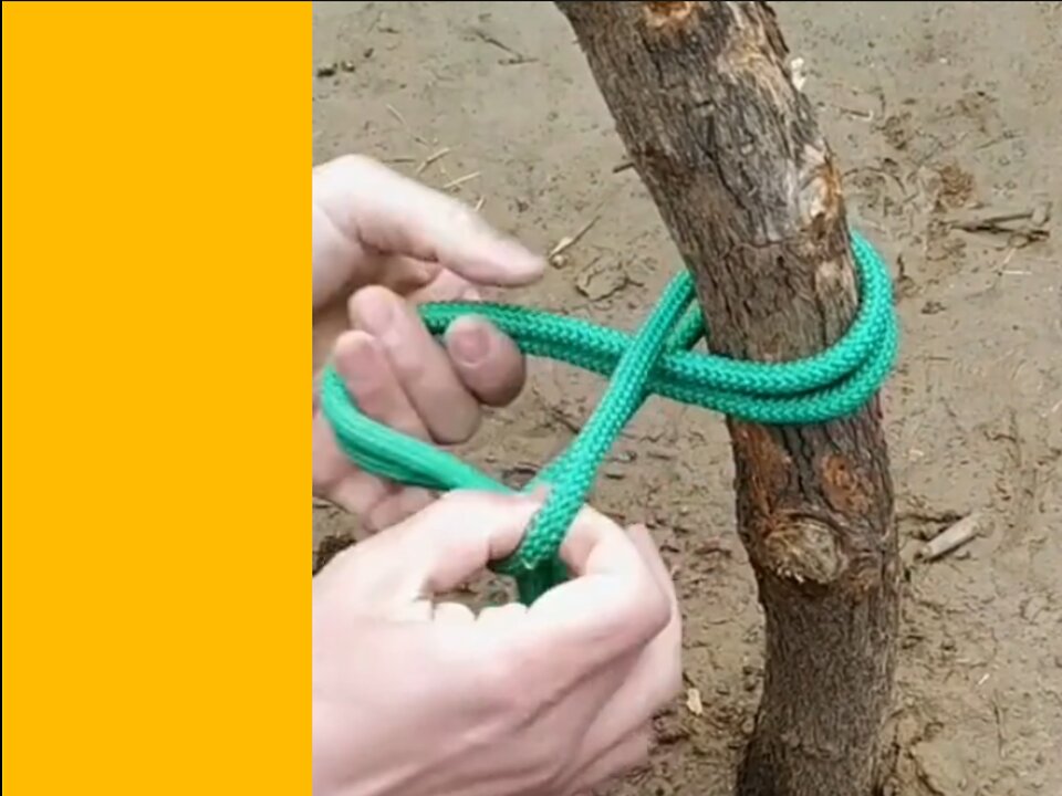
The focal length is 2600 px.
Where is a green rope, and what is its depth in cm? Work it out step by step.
Pixel: (627, 394)
Edges: (360, 467), (895, 331)
Apparent size = sqrt((895 - 360)^2 + (467 - 331)^2) = 552 px
Physical size: about 20.0 cm
Depth = focal length * physical size / apparent size = 2600 * 20.0 / 552 = 94.2 cm
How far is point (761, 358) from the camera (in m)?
0.934
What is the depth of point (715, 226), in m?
0.896
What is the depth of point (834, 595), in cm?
103.2
